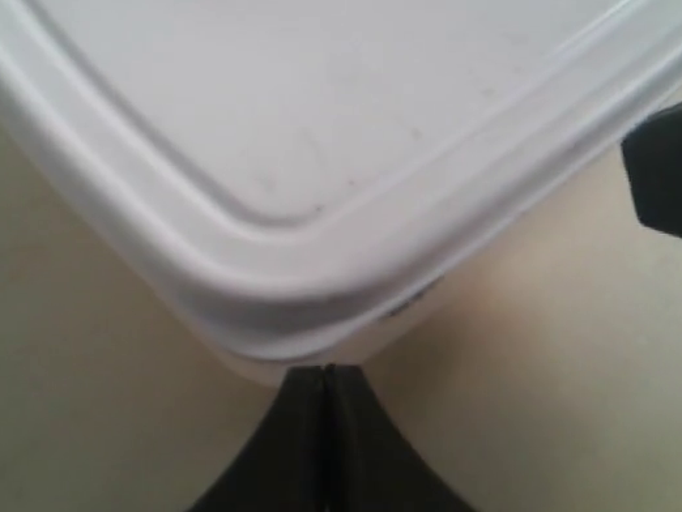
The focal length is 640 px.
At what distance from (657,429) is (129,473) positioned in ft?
0.378

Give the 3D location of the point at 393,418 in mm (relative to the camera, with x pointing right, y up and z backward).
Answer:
(12, -37, -147)

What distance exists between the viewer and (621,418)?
0.148 metres

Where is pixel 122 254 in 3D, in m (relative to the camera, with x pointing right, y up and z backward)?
(-0.055, 0.000, -0.160)

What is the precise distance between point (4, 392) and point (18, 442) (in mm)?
12

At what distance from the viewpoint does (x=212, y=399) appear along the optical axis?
0.478 feet

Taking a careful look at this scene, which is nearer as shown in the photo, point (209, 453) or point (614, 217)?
point (209, 453)

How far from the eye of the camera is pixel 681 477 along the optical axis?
0.142m

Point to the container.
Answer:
[294,115]

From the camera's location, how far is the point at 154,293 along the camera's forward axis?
157mm

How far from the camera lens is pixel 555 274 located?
16.4 cm

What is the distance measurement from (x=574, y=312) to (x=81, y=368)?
11.7cm

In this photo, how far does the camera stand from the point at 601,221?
17.2cm

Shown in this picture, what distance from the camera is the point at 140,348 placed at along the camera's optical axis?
150 millimetres

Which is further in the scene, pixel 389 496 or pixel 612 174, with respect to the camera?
pixel 612 174

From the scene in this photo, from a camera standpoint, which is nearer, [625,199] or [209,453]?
[209,453]

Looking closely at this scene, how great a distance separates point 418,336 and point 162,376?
6.1 cm

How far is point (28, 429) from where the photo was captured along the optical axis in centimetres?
14.0
